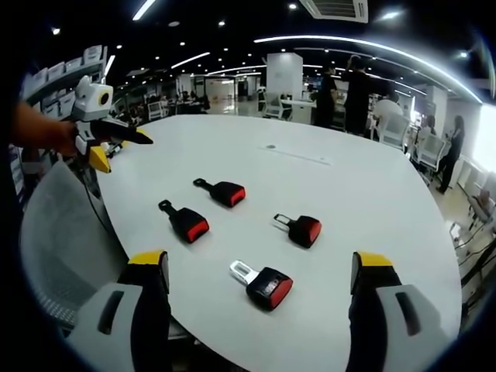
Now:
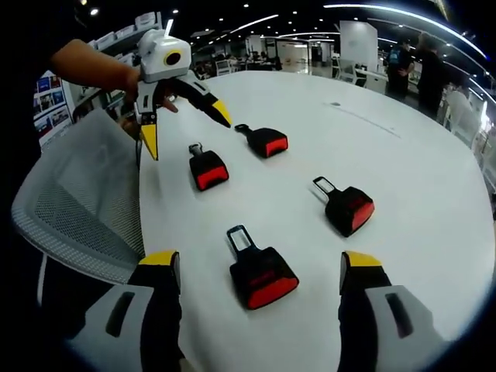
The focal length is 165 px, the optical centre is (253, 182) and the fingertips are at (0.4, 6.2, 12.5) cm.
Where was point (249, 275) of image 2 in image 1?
[261, 285]
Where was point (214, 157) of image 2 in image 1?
[192, 214]
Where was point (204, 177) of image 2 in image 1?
[191, 232]
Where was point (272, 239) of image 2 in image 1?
[262, 262]
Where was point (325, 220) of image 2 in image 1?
[290, 241]
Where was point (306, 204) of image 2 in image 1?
[273, 234]
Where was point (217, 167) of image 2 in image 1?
[199, 221]
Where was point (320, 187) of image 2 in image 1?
[280, 221]
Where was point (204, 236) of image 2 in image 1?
[212, 279]
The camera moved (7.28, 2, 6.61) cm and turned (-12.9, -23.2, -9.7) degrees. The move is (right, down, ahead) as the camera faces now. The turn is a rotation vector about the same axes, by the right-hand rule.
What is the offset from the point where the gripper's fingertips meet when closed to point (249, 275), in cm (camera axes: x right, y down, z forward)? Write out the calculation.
Same point in image 1: (261, 285)
Lens distortion: significant, but it mostly cancels in the depth
Without the rotation = (261, 285) rotated by (12.9, 23.2, 9.7) degrees = (313, 250)
Disparity in x = 313 - 249 = 64 px
Pixels from centre = 313 - 253 = 60 px
Depth = (focal length · move right - pixels from centre · move ahead) / disparity = (165 · 7.28 - 60 · 6.61) / 64 = (1201.2 - 396.6) / 64 = 804.6 / 64 = 12.6 cm
Right of the camera ≈ -0.3 cm
Down from the camera ≈ 8.0 cm
From the fingertips = (right, down, depth) - fingertips = (-0.3, 8.0, 12.6) - (0.4, 6.2, 12.5) = (-0.7, 1.8, 0.1) cm
If I closed now, would that point be between the fingertips? maybe
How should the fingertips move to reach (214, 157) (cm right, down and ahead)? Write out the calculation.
Same point in image 1: (192, 214)
Lens distortion: small
Without the rotation = (192, 214) rotated by (12.9, 23.2, 9.7) degrees = (261, 171)
Disparity in x = 261 - 214 = 47 px
Pixels from centre = 261 - 253 = 8 px
Depth = (focal length · move right - pixels from centre · move ahead) / disparity = (165 · 7.28 - 8 · 6.61) / 47 = (1201.2 - 52.88) / 47 = 1148.32 / 47 = 24.4 cm
Right of the camera ≈ -6.0 cm
Down from the camera ≈ -3.9 cm
From the fingertips = (right, down, depth) - fingertips = (-6.0, -3.9, 24.4) - (0.4, 6.2, 12.5) = (-6.4, -10.1, 11.9) cm
If I closed now, would that point be between the fingertips? no
